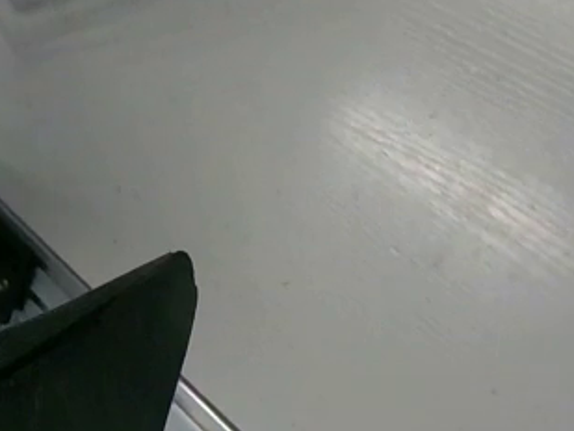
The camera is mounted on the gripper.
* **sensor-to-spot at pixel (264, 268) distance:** 47.5 cm
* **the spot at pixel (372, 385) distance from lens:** 43.0 cm
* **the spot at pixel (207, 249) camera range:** 50.7 cm
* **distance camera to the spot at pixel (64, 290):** 60.4 cm
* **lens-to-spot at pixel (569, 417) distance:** 35.3 cm
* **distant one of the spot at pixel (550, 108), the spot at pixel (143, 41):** The spot at pixel (143, 41)
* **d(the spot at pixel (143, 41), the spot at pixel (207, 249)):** 15.2 cm
